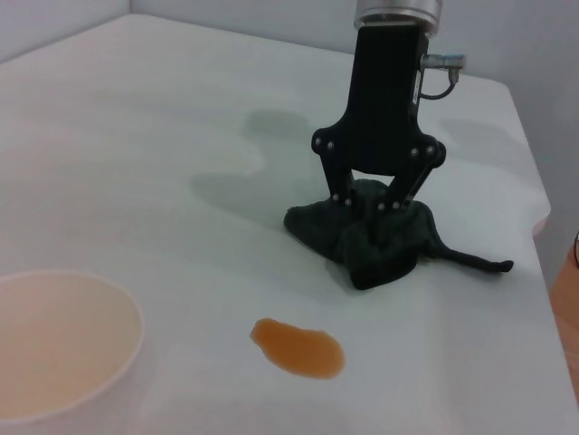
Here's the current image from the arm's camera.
how far away is the surface at [467, 262] from the camera in this shot
[mm] Just the number. Answer: 403
Please give distance of the surface at [468, 58] from the surface at [270, 378]. [mm] Just the number. Answer: 664
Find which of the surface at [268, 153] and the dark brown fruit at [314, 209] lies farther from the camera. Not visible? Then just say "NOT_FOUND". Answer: NOT_FOUND
Check whether the camera can see a dark rag. (Y/N) Answer: Y
